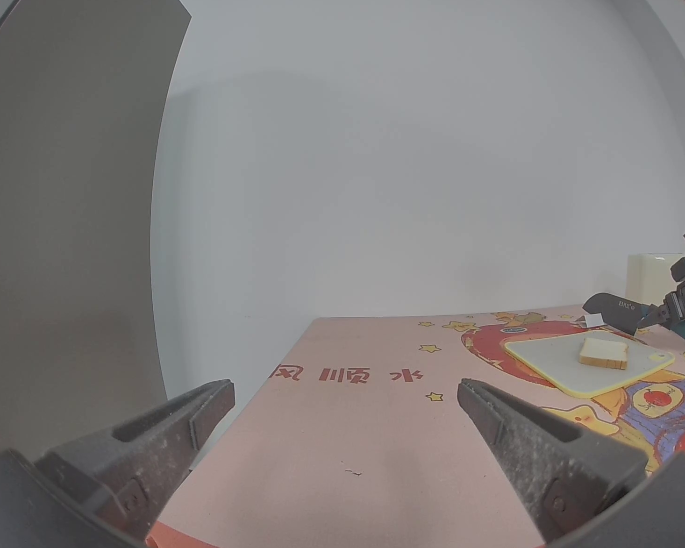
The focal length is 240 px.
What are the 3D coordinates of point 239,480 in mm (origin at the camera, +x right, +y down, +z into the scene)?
(-73, 150, 134)

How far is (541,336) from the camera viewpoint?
1.271 feet

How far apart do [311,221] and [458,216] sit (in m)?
0.395

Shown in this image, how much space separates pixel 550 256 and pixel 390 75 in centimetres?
72.6

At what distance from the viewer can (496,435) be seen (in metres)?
0.064

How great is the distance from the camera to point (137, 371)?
0.403 m

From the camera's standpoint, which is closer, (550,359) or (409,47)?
(550,359)

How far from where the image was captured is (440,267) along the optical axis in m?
0.619

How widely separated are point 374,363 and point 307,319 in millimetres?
329

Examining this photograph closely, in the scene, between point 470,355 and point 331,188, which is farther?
point 331,188

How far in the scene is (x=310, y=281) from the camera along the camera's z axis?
2.103ft

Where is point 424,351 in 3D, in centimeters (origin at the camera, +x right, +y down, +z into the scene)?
(13.6, 13.0, 38.5)

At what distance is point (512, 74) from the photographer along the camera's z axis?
0.564m

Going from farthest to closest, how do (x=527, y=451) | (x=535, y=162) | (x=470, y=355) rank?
(x=535, y=162) > (x=470, y=355) > (x=527, y=451)

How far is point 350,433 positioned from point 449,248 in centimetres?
54.4

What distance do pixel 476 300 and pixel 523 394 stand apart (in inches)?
17.06

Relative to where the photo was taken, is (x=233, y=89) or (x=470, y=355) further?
(x=233, y=89)

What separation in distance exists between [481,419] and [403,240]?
574 mm

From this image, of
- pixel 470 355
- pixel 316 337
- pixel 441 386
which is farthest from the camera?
pixel 316 337

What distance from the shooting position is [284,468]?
153mm

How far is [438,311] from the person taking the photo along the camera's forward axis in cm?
62.4

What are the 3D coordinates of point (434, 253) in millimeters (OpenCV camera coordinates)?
(243, -52, 618)

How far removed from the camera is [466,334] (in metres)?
0.456
